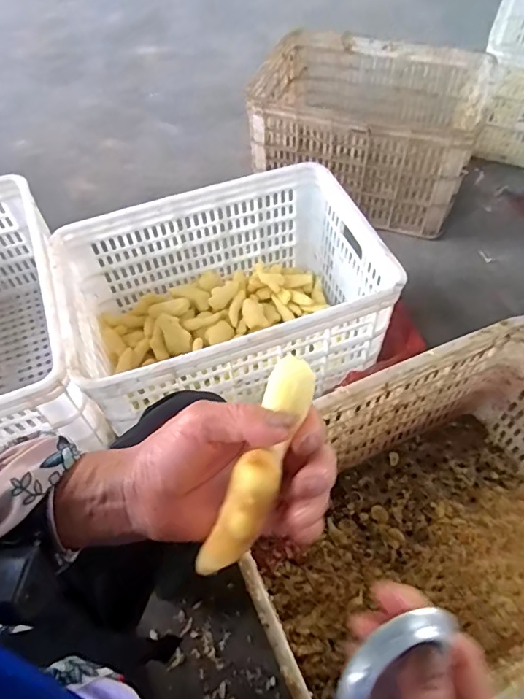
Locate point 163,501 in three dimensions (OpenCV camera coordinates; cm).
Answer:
(-5.6, 8.5, 26.5)

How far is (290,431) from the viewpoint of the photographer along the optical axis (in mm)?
244

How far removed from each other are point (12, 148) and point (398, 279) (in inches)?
47.78

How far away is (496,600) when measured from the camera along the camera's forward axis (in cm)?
64.1

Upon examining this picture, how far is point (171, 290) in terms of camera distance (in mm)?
1009

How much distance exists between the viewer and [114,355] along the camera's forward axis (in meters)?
0.941

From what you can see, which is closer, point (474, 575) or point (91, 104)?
point (474, 575)

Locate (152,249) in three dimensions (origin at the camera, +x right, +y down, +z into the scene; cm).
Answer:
(-21.5, -19.7, 92.4)

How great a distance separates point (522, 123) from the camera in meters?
1.228

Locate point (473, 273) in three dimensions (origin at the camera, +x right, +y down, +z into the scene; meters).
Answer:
(0.476, -0.172, 1.063)

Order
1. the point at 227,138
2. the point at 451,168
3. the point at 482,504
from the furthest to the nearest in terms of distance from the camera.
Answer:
the point at 227,138
the point at 451,168
the point at 482,504

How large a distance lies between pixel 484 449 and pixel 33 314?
3.199ft

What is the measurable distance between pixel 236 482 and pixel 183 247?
0.766m

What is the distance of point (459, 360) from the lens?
686 mm

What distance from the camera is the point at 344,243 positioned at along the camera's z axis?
0.906 meters

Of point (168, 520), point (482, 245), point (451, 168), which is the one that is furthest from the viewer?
point (482, 245)

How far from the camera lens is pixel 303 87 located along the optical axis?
1323mm

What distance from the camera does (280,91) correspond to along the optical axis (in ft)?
4.041

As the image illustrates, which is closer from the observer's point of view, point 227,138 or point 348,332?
point 348,332

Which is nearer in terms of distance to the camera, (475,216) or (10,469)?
(10,469)

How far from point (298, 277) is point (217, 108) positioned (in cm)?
79.9

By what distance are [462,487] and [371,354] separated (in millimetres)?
272

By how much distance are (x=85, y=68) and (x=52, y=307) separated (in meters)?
1.398
